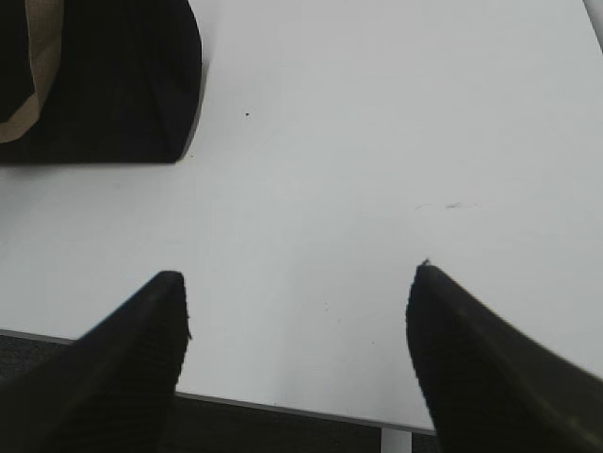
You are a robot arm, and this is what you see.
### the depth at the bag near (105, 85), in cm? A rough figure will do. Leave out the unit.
36

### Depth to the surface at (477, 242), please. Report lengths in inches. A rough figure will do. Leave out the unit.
15

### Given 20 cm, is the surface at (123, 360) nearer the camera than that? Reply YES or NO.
YES

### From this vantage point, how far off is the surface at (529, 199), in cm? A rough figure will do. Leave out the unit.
40

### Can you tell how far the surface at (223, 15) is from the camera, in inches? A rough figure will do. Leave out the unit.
22

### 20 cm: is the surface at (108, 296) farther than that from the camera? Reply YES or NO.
YES

